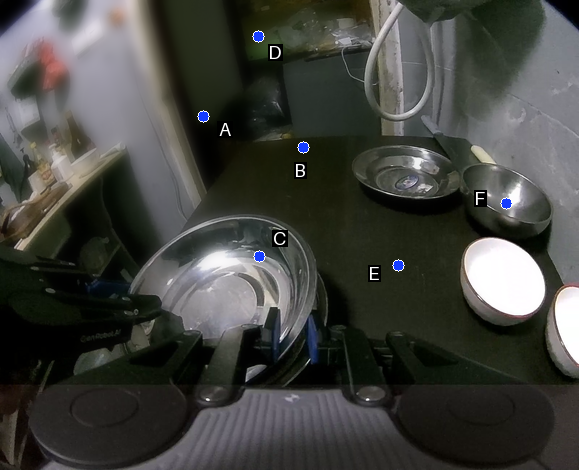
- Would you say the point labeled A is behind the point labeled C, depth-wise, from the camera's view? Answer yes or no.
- Yes
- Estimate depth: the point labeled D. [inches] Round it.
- 57 in
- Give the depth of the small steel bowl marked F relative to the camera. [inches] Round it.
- 10 in
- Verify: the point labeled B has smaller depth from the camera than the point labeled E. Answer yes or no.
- No
